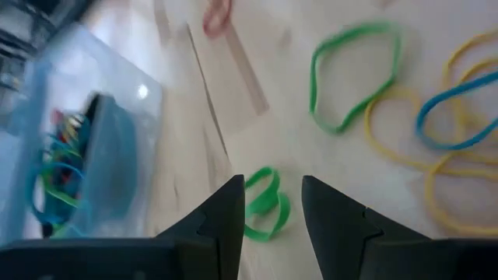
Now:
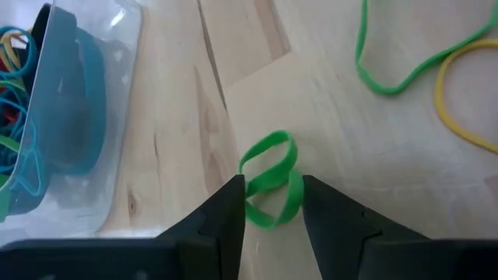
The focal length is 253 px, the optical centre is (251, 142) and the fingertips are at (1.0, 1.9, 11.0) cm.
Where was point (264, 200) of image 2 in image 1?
[259, 221]
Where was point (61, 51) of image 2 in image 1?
[104, 124]
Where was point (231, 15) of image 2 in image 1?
[227, 85]
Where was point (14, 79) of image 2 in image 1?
[73, 149]
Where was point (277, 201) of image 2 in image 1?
[270, 220]
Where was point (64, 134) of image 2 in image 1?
[108, 187]
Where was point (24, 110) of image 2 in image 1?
[78, 171]
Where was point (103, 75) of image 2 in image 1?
[135, 139]
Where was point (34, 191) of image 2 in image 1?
[83, 233]
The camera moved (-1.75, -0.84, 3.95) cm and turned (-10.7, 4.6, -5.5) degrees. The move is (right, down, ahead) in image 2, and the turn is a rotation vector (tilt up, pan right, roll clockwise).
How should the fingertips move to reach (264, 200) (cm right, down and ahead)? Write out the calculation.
In image 1: (259, 221)
Lens distortion: small
Without the rotation = (259, 221) rotated by (10.7, -4.6, 5.5) degrees = (234, 171)
Parallax in x = 234 − 264 = -30 px
Pixels from centre = 234 − 251 = -17 px
Depth = (focal length × move right − pixels from centre × move ahead) / parallax = (253 × (-1.75) − (-17) × 3.95) / (-30) = (-442.75 − (-67.15)) / (-30) = -375.6 / (-30) = 12.5 cm
Right of the camera = (x − centre x) × depth / focal length = (264 − 251) × 12.5 / 253 = 0.6 cm
Down from the camera = (y − centre y) × depth / focal length = (200 − 142) × 12.5 / 253 = 2.9 cm
Offset = (right, down, depth) − fingertips = (0.6, 2.9, 12.5) − (1.0, 1.9, 11.0) = (-0.4, 1.0, 1.5) cm
Between the fingers? maybe
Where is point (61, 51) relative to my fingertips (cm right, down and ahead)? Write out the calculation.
In image 1: (104, 124)
Lens distortion: small, but there's too little parallax to triangulate reliably
Estimated depth ≈ 15.0 cm
Right of the camera ≈ -11.4 cm
Down from the camera ≈ -5.5 cm
Offset = (right, down, depth) − fingertips = (-11.4, -5.5, 15.0) − (1.0, 1.9, 11.0) = (-12.4, -7.4, 4.0) cm
Between the fingers? no
